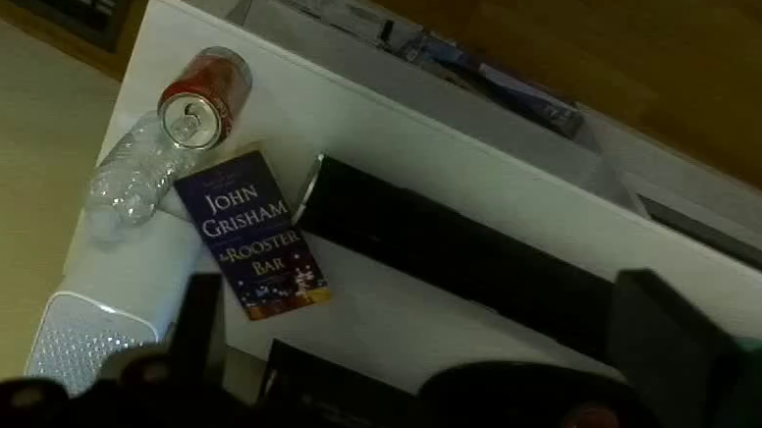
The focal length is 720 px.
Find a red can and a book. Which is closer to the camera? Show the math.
Red can: pixel (205, 97), depth: about 61.0 cm
Book: pixel (231, 195), depth: about 75.6 cm
Comparison: 61.0 < 75.6
Answer: red can
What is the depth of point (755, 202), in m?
1.167
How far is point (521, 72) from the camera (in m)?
1.312
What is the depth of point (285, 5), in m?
0.981
